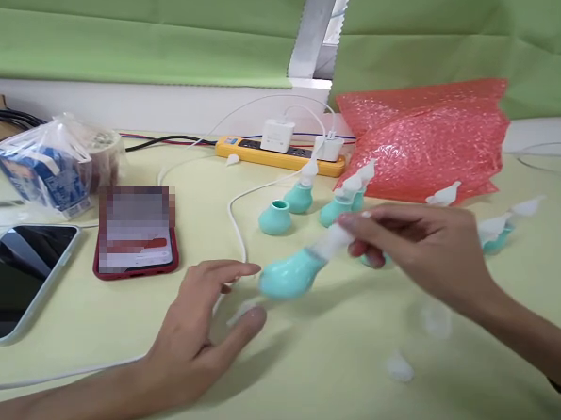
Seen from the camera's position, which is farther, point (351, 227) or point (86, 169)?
point (86, 169)

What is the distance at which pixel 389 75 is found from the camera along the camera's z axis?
0.516 metres

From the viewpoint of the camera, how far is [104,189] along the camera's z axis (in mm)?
330

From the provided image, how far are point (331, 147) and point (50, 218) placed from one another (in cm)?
40.6

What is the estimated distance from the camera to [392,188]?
0.455 meters

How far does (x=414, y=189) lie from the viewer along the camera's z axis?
1.486 ft

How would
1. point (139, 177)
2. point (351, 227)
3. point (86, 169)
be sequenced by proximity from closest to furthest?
point (351, 227) < point (86, 169) < point (139, 177)

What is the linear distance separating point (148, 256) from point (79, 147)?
167 mm

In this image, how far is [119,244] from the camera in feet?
0.980

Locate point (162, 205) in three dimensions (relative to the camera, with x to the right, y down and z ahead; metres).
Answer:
(-0.149, -0.007, 0.362)

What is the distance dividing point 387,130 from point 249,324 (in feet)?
1.318

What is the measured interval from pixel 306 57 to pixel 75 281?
22.96 inches

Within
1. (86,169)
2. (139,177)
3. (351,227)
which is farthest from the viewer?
(139,177)

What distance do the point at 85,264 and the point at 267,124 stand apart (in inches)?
13.70

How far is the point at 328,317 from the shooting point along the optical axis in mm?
286

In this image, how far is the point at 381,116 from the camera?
0.480 meters

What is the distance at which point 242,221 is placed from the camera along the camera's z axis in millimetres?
378

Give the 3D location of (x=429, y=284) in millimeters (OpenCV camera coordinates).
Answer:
(82, 55, 185)

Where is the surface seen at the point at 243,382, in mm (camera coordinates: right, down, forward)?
(-28, 167, 226)

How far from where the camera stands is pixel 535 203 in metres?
0.349

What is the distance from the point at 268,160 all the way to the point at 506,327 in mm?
390
